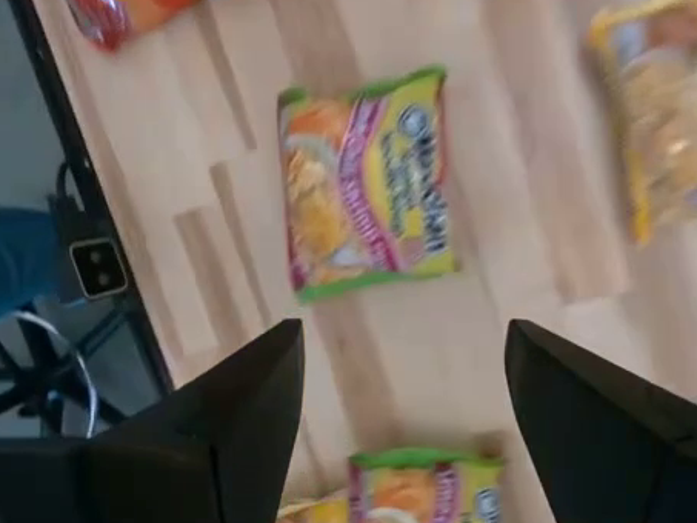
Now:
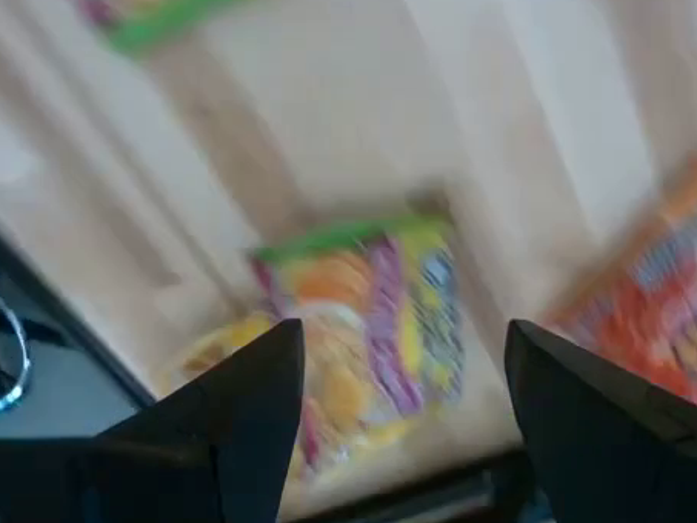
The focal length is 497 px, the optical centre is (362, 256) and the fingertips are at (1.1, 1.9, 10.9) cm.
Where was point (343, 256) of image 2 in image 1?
[418, 475]
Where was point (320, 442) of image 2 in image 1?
out of view
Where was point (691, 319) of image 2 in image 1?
out of view
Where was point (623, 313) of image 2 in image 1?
out of view
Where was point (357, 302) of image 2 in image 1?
[421, 516]
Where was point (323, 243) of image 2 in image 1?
[404, 460]
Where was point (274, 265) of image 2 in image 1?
[365, 470]
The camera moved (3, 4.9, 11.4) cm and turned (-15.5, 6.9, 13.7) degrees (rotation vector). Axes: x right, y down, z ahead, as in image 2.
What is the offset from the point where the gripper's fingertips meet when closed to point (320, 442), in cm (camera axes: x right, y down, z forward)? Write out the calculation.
Same point in image 1: out of view, so can't triangulate
Depth ≈ 30.9 cm
Right of the camera = (x − centre x) × depth ÷ focal length = (320 − 362) × 30.9 ÷ 497 = -2.6 cm
Down from the camera = (y − centre y) × depth ÷ focal length = (442 − 256) × 30.9 ÷ 497 = 11.6 cm
Offset = (right, down, depth) − fingertips = (-2.6, 11.6, 30.9) − (1.1, 1.9, 10.9) = (-3.7, 9.7, 20.0) cm
Would the fingertips close on that exact spot? no
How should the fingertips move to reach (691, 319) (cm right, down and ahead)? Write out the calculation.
Same point in image 1: out of view, so can't triangulate
Depth ≈ 27.2 cm
Right of the camera ≈ 18.2 cm
Down from the camera ≈ 3.5 cm
Offset = (right, down, depth) − fingertips = (18.2, 3.5, 27.2) − (1.1, 1.9, 10.9) = (17.1, 1.6, 16.3) cm
Would the fingertips close on that exact spot? no
